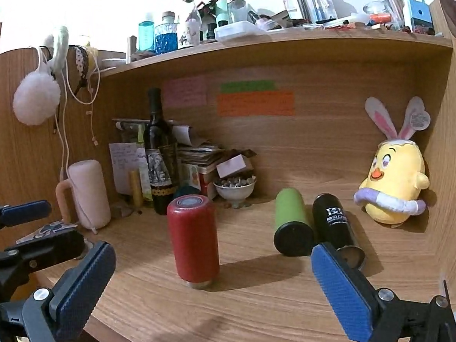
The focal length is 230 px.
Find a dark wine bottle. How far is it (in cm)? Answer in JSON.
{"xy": [160, 144], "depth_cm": 50.9}
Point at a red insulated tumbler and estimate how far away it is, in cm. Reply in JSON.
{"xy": [192, 222], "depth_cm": 26.8}
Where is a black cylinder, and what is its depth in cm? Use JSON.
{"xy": [333, 227], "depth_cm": 31.9}
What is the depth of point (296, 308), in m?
0.251
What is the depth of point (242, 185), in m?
0.561
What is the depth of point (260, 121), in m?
0.583
